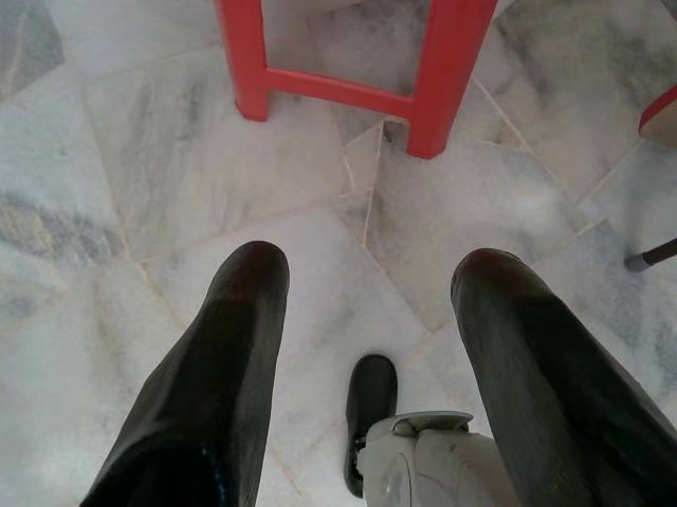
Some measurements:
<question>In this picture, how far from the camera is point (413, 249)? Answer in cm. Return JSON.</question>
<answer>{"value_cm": 65.7}</answer>
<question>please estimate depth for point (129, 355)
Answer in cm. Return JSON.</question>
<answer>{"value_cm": 63.4}</answer>
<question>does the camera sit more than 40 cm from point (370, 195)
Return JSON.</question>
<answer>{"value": true}</answer>
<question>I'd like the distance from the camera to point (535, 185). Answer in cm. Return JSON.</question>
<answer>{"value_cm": 67.7}</answer>
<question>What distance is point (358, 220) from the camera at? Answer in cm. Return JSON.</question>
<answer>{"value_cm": 66.3}</answer>
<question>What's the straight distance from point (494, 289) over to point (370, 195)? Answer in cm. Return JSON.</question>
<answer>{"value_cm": 59.1}</answer>
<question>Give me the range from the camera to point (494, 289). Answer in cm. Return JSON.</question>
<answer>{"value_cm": 8.5}</answer>
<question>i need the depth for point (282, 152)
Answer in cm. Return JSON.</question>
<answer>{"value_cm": 67.7}</answer>
